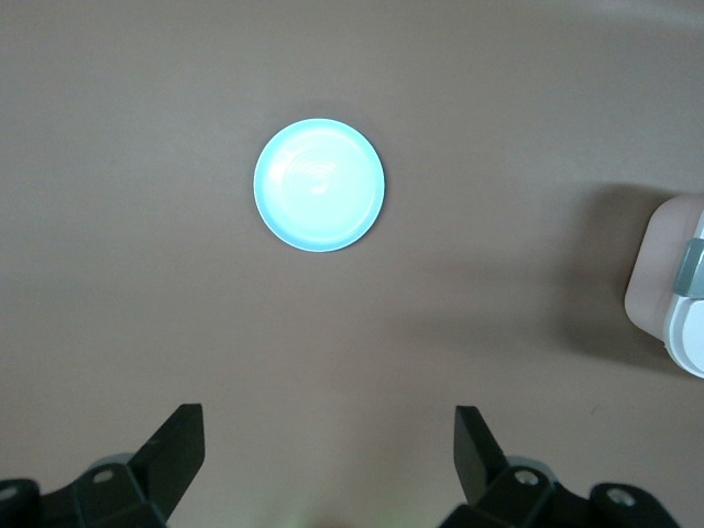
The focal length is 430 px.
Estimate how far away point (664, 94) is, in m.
0.576
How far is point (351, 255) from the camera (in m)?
0.632
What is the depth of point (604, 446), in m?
0.659
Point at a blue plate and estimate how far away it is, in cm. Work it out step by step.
Position in the image: (319, 173)
Endpoints: (319, 119), (319, 251)
Size in the image = 251 - 119 = 132 px
Physical size ~ 18.4 cm
Depth = focal length * physical size / size in the image = 430 * 18.4 / 132 = 59.9 cm
